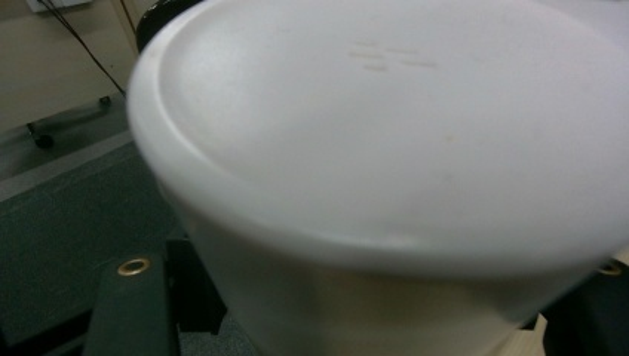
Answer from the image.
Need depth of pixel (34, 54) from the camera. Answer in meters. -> Around 1.33 m.
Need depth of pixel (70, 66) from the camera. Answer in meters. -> Around 1.41 m.
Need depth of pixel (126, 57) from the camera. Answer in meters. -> Around 1.52 m.
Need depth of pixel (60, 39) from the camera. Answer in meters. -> Around 1.34 m.
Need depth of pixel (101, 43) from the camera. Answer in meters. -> Around 1.43 m.
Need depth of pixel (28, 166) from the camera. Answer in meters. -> Around 1.39 m.
